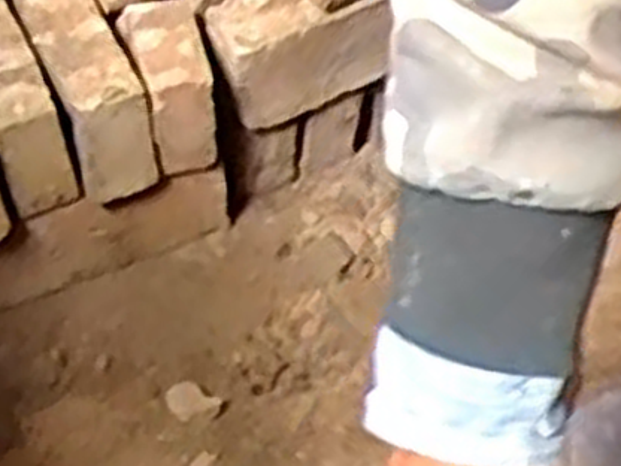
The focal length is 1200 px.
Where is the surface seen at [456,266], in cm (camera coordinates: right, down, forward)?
(4.7, 1.1, 39.8)

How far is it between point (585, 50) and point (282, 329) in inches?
28.16

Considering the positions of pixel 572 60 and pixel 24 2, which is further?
pixel 24 2

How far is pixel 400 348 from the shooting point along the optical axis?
1.391 ft

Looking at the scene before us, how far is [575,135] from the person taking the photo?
0.379 metres

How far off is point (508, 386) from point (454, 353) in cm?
2.0

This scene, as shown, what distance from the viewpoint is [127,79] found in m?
0.952

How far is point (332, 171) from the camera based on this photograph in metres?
1.168

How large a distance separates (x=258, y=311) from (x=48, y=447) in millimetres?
217

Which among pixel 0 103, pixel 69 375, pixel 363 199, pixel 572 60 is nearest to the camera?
pixel 572 60

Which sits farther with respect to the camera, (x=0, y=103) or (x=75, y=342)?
(x=75, y=342)

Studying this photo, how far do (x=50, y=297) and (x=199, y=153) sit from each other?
203 millimetres

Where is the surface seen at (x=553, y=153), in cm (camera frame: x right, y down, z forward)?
(7.4, -2.5, 37.4)

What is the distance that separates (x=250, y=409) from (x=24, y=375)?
0.197 meters

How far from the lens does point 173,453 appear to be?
3.196 feet

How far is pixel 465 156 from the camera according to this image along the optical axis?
0.372m

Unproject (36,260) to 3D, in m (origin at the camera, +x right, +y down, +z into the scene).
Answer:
(-0.240, 0.025, 1.038)

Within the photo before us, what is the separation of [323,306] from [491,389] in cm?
67.4

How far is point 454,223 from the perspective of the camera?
394 mm

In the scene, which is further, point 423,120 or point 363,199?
point 363,199

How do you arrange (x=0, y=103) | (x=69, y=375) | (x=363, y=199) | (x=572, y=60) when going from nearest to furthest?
(x=572, y=60) → (x=0, y=103) → (x=69, y=375) → (x=363, y=199)

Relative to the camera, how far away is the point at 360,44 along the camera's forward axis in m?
1.033

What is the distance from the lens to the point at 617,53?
364 millimetres
